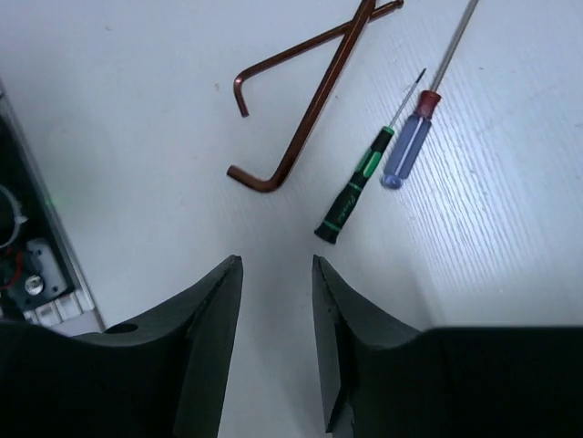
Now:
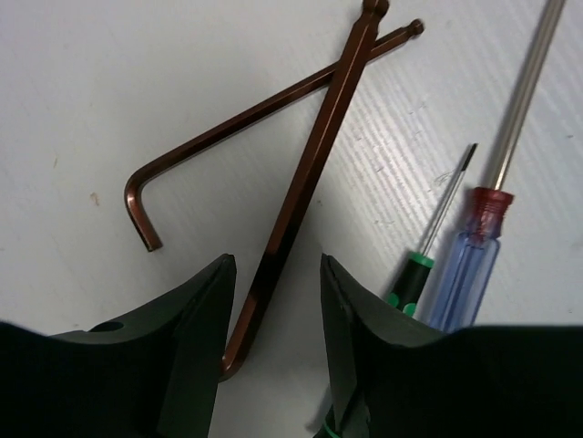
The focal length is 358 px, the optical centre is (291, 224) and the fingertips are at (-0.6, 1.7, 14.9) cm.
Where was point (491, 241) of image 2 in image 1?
[426, 121]
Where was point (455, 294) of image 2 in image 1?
[403, 148]
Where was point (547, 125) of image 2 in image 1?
[466, 61]
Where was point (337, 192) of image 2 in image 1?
[347, 92]
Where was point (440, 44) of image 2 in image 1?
[414, 11]
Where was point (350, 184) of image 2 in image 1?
[354, 88]
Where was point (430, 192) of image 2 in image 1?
[398, 95]
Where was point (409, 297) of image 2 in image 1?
[378, 149]
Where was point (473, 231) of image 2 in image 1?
[417, 115]
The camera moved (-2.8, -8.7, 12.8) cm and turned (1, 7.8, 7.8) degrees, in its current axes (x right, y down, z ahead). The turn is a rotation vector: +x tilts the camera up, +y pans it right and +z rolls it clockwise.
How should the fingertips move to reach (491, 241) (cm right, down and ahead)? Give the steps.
In image 1: (426, 121)
Lens distortion: small
With the camera's turn undone = (426, 121) rotated by (-1, -7.8, -7.8) degrees = (358, 118)
Parallax in x = 358 - 491 = -133 px
Pixels from centre = 358 - 291 = 67 px
Depth = (focal length * move right - pixels from centre * move ahead) / parallax = (358 * (-2.8) - 67 * 12.8) / (-133) = (-1002.4 - 857.6) / (-133) = -1860 / (-133) = 14.0 cm
Right of the camera = (x - centre x) * depth / focal length = (491 - 291) * 14.0 / 358 = 7.8 cm
Down from the camera = (y - centre y) * depth / focal length = (241 - 224) * 14.0 / 358 = 0.7 cm
Offset = (right, down, depth) - fingertips = (7.8, 0.7, 14.0) - (-0.6, 1.7, 14.9) = (8.4, -1.0, -0.9) cm
Between the fingers? no
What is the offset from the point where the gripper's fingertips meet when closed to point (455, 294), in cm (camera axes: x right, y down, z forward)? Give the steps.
In image 1: (403, 148)
Lens distortion: small
With the camera's turn undone = (403, 148) rotated by (-1, -7.8, -7.8) degrees = (341, 146)
Parallax in y = 146 - 294 = -148 px
Pixels from centre = 146 - 224 = -78 px
Depth = (focal length * move down - pixels from centre * move ahead) / parallax = (358 * (-8.7) - (-78) * 12.8) / (-148) = (-3114.6 - (-998.4)) / (-148) = -2116.2 / (-148) = 14.3 cm
Right of the camera = (x - centre x) * depth / focal length = (455 - 291) * 14.3 / 358 = 6.6 cm
Down from the camera = (y - centre y) * depth / focal length = (294 - 224) * 14.3 / 358 = 2.8 cm
Offset = (right, down, depth) - fingertips = (6.6, 2.8, 14.3) - (-0.6, 1.7, 14.9) = (7.2, 1.1, -0.6) cm
Between the fingers? no
